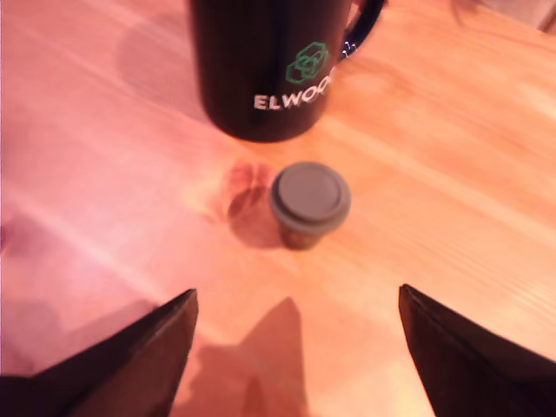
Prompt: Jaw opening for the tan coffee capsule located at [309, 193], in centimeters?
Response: 3.4 cm

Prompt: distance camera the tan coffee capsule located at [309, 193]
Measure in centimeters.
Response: 16.7 cm

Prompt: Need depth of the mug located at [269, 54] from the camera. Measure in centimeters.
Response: 17.1 cm

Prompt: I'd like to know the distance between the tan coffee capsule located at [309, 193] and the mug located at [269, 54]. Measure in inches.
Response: 2.5 in

